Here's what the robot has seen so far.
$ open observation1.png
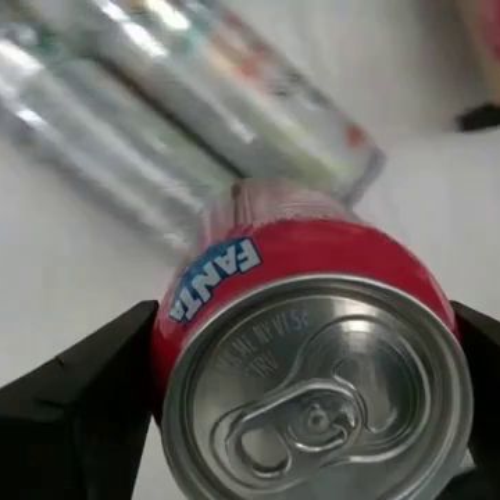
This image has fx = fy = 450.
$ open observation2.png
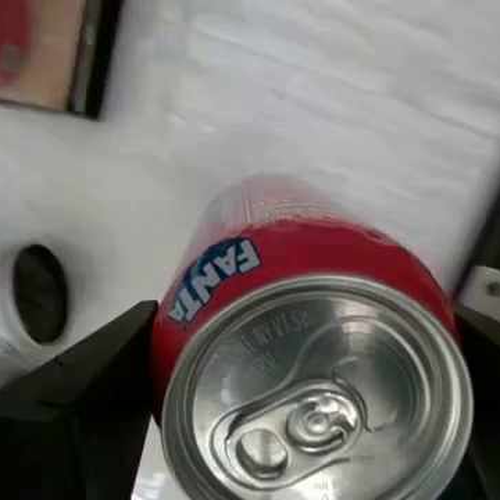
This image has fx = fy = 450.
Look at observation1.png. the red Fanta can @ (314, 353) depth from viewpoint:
7.5 centimeters
